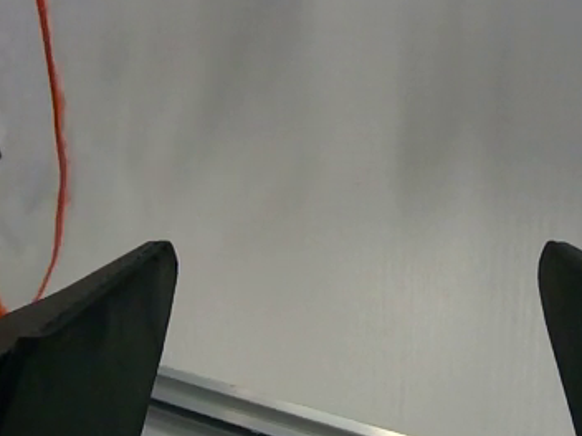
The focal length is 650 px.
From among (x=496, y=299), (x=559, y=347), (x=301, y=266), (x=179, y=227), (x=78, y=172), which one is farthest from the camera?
(x=78, y=172)

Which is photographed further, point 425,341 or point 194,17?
point 194,17

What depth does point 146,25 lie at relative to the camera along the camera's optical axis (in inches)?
14.89

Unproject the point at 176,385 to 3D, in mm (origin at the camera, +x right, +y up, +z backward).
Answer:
(-69, -102, -414)

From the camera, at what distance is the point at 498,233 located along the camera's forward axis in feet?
0.947

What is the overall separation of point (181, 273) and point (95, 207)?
7.7cm

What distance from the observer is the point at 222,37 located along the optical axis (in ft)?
1.154

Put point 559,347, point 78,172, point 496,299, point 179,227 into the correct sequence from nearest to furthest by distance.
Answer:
1. point 559,347
2. point 496,299
3. point 179,227
4. point 78,172

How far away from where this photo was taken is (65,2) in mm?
410

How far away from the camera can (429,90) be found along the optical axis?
0.295m

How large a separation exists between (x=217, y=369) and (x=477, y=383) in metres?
0.157

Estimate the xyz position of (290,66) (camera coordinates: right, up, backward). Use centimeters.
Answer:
(0.0, 7.8, -33.2)

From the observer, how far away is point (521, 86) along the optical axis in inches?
10.69

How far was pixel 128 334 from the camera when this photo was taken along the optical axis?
126 millimetres

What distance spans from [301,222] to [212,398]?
0.129 meters

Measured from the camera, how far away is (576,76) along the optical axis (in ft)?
0.849

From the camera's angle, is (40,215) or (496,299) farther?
(40,215)

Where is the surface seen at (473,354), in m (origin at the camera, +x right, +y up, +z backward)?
(0.087, -0.065, -0.306)

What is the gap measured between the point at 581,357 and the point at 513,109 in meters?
0.178

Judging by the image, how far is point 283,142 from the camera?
1.122ft

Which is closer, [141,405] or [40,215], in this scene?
[141,405]

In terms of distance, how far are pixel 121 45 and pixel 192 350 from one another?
18.7 centimetres

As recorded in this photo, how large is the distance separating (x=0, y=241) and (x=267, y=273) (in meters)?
0.226
